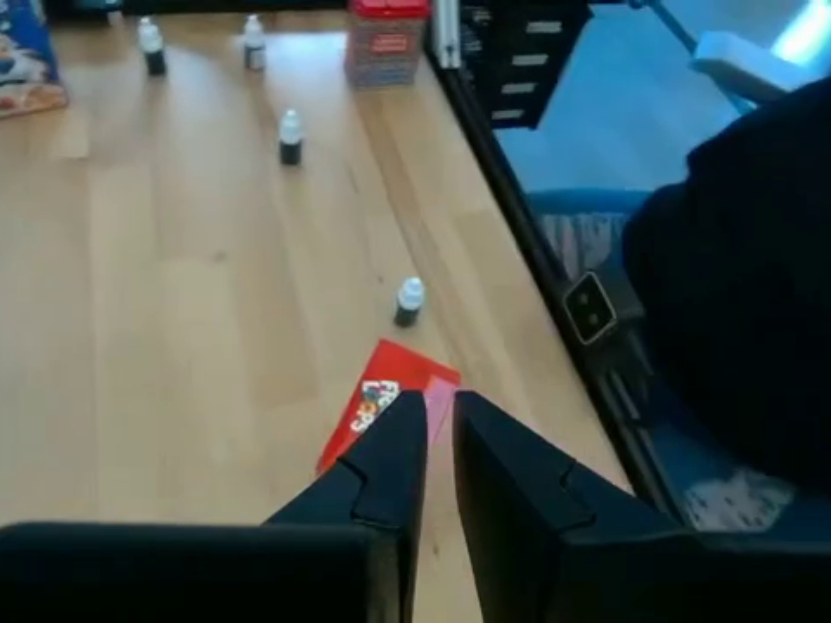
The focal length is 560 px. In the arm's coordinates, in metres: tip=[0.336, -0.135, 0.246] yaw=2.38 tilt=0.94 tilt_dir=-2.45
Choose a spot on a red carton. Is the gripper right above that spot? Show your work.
Red carton: pixel (402, 371)
Where the gripper would land: (333, 594)
Error right in the picture ≈ 0.018 m
Error up in the picture ≈ 0.078 m
Picture right, in the arm's axes = (cos(yaw), sin(yaw)) = (cos(2.38), sin(2.38)) = (-0.724, 0.690)
Picture up, in the arm's axes = (-sin(yaw), cos(yaw)) = (-0.690, -0.724)
Move = error right · picture right + error up · picture up = 0.018 · (-0.724, 0.690) + 0.078 · (-0.690, -0.724) = (-0.067, -0.044) m
Target = tip + move = (0.336, -0.135) + (-0.067, -0.044) = (0.269, -0.179) m
Distance to move = √((-0.067)² + (-0.044)²) = 0.080 m
Lined up (within 0.02 m)? 0.080 ≥ 0.02, so no
